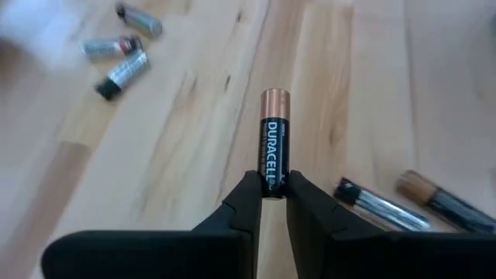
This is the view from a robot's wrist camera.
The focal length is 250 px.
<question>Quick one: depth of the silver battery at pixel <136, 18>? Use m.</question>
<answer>0.231</answer>
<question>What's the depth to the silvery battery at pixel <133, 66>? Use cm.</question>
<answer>20.6</answer>
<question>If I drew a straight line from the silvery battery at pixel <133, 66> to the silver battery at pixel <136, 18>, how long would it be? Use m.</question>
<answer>0.059</answer>
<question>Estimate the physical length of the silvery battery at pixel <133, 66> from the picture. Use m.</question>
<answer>0.049</answer>
